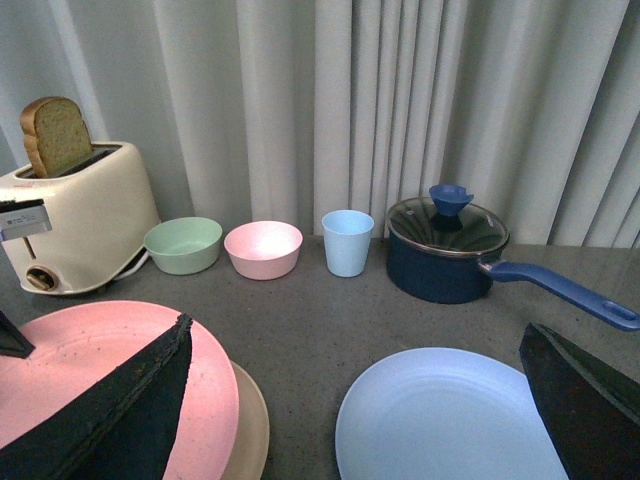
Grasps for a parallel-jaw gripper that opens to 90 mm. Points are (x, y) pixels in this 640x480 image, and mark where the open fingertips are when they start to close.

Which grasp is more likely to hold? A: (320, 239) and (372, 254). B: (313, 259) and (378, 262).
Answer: A

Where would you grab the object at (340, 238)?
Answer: [[315, 248], [379, 249]]

